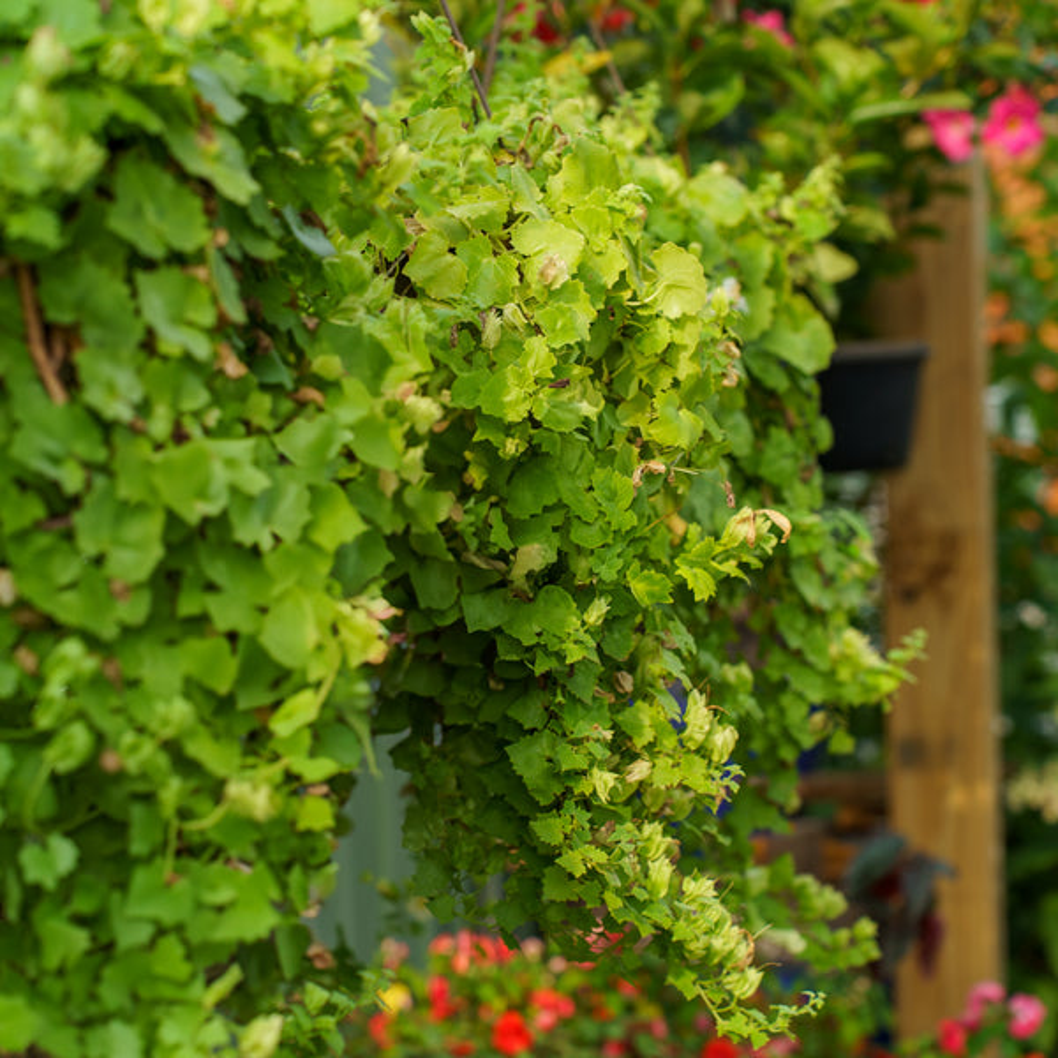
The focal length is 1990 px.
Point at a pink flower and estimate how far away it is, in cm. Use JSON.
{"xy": [1013, 122], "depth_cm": 204.5}
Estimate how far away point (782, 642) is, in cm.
150.9
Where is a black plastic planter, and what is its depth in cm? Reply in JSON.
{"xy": [871, 404], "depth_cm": 209.3}
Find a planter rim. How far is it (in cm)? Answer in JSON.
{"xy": [880, 351], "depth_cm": 206.4}
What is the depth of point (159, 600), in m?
1.121
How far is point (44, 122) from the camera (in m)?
1.065
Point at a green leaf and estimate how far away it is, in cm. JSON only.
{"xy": [156, 210], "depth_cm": 109.9}
